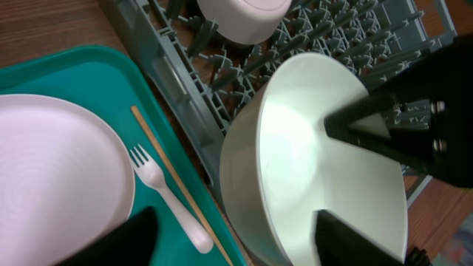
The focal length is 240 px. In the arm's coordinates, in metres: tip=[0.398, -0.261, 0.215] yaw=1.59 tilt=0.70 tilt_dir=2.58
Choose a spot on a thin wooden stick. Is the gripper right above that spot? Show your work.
Thin wooden stick: at (135, 111)
Going straight down, the gripper lands at: (161, 180)
Offset right in the picture ~ -0.032 m
Offset up in the picture ~ 0.080 m
Picture right, in the arm's axes = (cos(yaw), sin(yaw)) = (cos(1.59), sin(1.59)) = (-0.019, 1.000)
Picture up, in the arm's axes = (-sin(yaw), cos(yaw)) = (-1.000, -0.019)
Move = offset right * picture right + offset up * picture up = -0.032 * (-0.019, 1.000) + 0.080 * (-1.000, -0.019) = (-0.079, -0.034) m
New position = tip + move = (0.398, -0.261) + (-0.079, -0.034) = (0.319, -0.295) m
Distance to move = sqrt((-0.079)**2 + (-0.034)**2) = 0.086 m
Lined up (within 0.02 m)? 0.086 >= 0.02, so no
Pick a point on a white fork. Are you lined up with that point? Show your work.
White fork: at (146, 168)
Going straight down, the gripper lands at: (161, 180)
Offset right in the picture ~ -0.016 m
Offset up in the picture ~ 0.013 m
Picture right, in the arm's axes = (cos(yaw), sin(yaw)) = (cos(1.59), sin(1.59)) = (-0.019, 1.000)
Picture up, in the arm's axes = (-sin(yaw), cos(yaw)) = (-1.000, -0.019)
Move = offset right * picture right + offset up * picture up = -0.016 * (-0.019, 1.000) + 0.013 * (-1.000, -0.019) = (-0.013, -0.016) m
New position = tip + move = (0.398, -0.261) + (-0.013, -0.016) = (0.385, -0.277) m
Distance to move = sqrt((-0.013)**2 + (-0.016)**2) = 0.021 m
Lined up (within 0.02 m)? 0.021 >= 0.02, so no
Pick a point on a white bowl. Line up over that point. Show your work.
White bowl: at (314, 180)
Going straight down, the gripper lands at: (161, 180)
Offset right in the picture ~ 0.088 m
Offset up in the picture ~ 0.009 m
Picture right, in the arm's axes = (cos(yaw), sin(yaw)) = (cos(1.59), sin(1.59)) = (-0.019, 1.000)
Picture up, in the arm's axes = (-sin(yaw), cos(yaw)) = (-1.000, -0.019)
Move = offset right * picture right + offset up * picture up = 0.088 * (-0.019, 1.000) + 0.009 * (-1.000, -0.019) = (-0.011, 0.088) m
New position = tip + move = (0.398, -0.261) + (-0.011, 0.088) = (0.387, -0.173) m
Distance to move = sqrt((-0.011)**2 + 0.088**2) = 0.089 m
Lined up already (within 0.02 m)? 0.089 >= 0.02, so no
